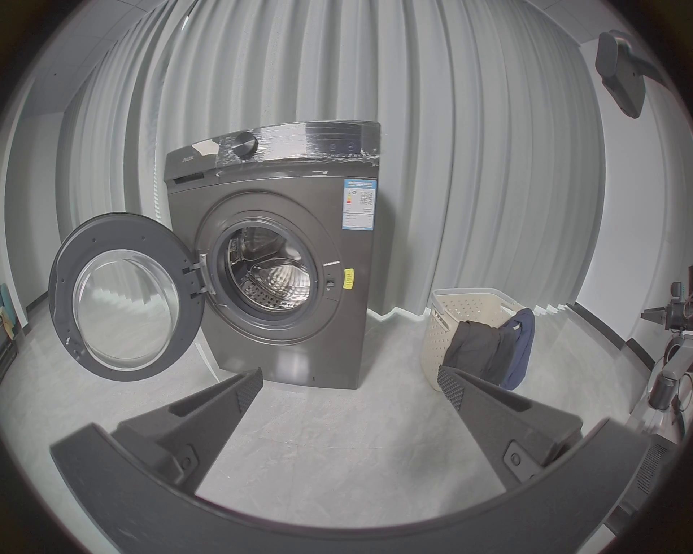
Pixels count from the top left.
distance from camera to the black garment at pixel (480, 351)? 46.4 cm.
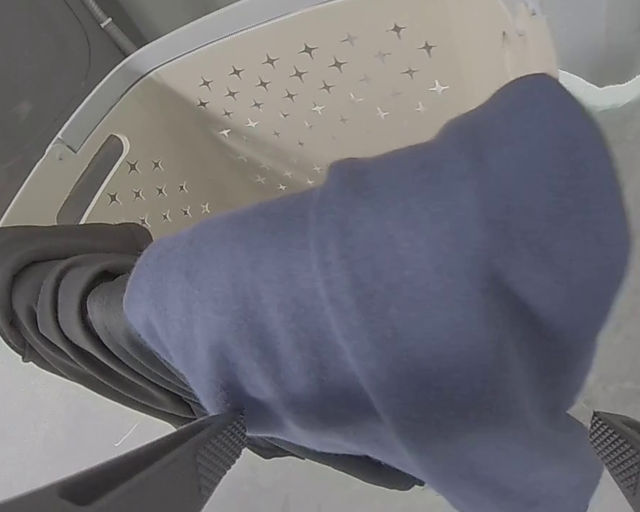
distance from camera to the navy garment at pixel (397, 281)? 7.6 cm.
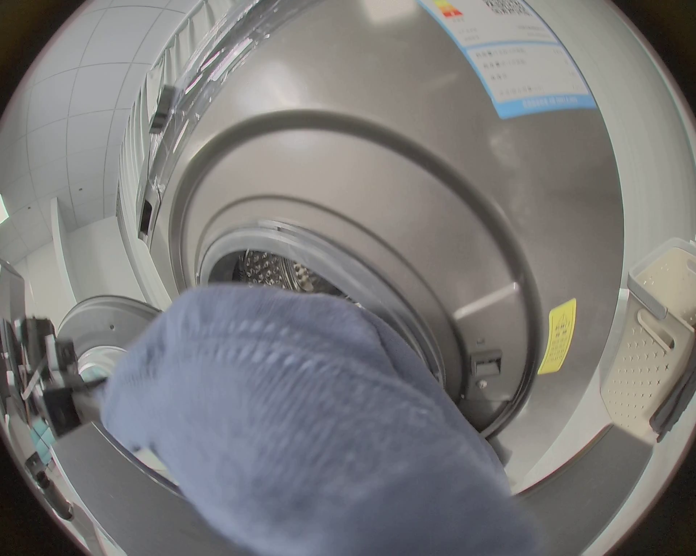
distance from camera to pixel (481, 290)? 8.9 cm.
